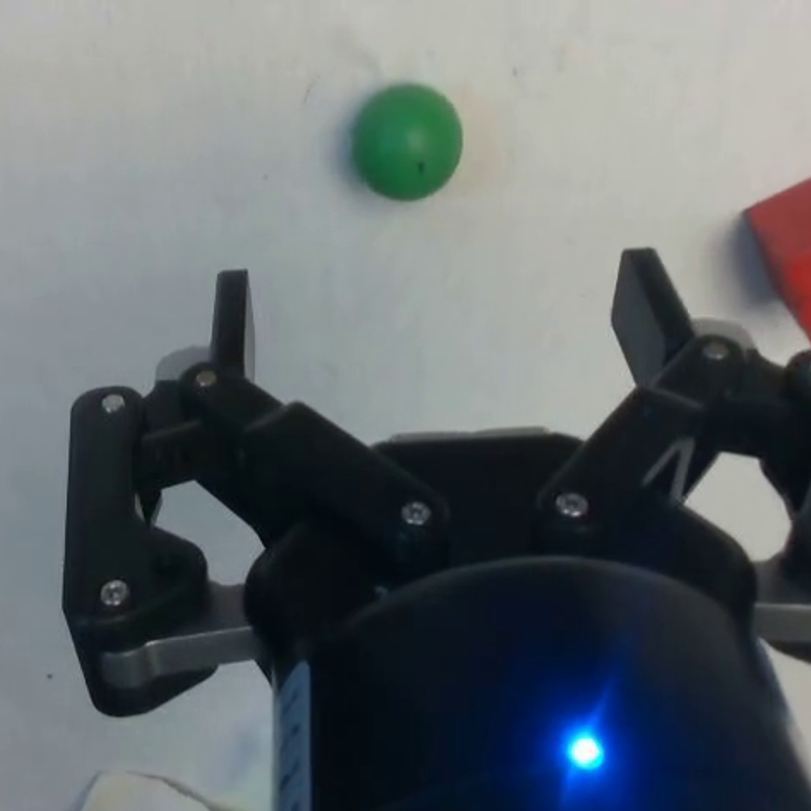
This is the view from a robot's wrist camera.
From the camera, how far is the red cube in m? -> ~0.399 meters
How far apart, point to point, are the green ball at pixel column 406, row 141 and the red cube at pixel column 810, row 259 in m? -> ~0.160 meters
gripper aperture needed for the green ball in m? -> ~0.042 meters
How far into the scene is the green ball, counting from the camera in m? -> ~0.390 meters
